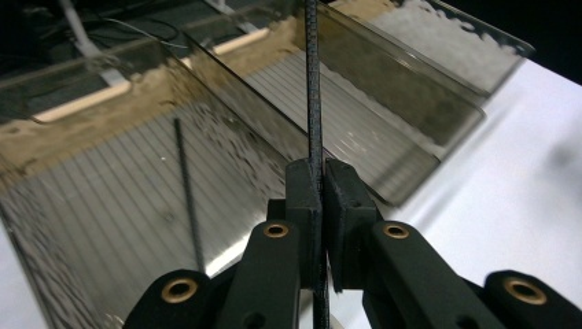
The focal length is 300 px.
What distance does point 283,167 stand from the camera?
0.722 ft

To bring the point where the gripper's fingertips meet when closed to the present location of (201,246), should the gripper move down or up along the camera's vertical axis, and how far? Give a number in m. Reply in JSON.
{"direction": "down", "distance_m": 0.059}

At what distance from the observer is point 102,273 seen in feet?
0.72

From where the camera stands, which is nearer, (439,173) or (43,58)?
(439,173)

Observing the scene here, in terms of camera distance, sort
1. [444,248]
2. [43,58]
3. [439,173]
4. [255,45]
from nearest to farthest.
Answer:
1. [444,248]
2. [439,173]
3. [255,45]
4. [43,58]

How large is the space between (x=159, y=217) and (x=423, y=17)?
0.43 meters

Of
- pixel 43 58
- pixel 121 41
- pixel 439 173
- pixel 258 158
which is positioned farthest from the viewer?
pixel 121 41

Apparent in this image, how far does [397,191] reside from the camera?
298 millimetres

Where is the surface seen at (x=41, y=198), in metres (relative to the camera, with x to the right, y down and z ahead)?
(-0.211, 0.028, 0.251)

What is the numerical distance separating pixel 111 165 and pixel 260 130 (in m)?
0.14

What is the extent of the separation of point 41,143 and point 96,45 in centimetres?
140.0

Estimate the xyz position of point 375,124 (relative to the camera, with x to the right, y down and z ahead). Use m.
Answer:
(0.099, -0.048, 0.349)

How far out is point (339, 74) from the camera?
37.8 cm

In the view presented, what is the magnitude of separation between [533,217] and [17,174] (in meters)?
0.49

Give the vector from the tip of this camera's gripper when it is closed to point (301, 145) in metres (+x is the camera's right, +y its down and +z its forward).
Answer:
(-0.001, -0.022, 0.125)

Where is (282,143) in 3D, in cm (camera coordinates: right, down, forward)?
(-0.8, -1.9, 25.8)

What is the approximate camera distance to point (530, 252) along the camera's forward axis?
27.8 centimetres

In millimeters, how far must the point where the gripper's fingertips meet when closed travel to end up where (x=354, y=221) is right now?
40

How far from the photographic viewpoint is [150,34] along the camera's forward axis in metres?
1.49

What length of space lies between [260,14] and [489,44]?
299 mm

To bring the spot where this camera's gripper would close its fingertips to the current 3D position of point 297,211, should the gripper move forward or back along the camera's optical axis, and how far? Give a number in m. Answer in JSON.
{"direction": "back", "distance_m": 0.037}

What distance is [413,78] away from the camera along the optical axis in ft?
0.99

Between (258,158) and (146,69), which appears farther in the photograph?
(146,69)

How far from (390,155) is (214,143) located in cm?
18.6

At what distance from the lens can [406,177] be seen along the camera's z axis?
0.31 metres

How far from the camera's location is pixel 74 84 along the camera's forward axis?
254mm

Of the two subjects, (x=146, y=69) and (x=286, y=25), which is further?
(x=286, y=25)
